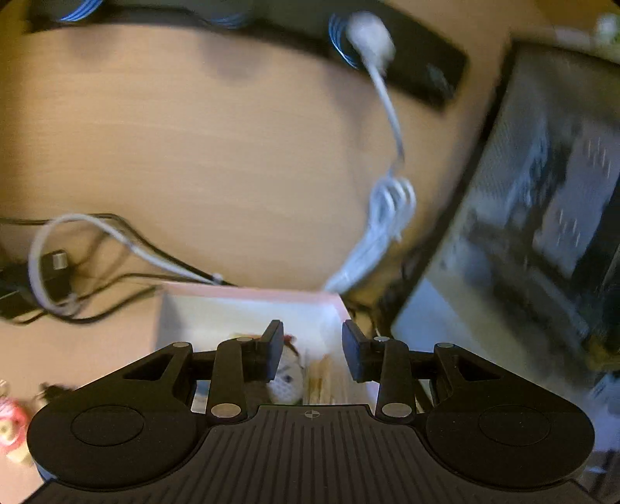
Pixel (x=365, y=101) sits 10.8 in from the camera.
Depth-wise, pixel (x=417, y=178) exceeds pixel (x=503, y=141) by 4.5 in.
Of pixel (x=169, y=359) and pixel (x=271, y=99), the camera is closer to pixel (x=169, y=359).
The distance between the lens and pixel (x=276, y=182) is 11.7 in.
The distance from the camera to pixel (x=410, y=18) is 8.3 in.
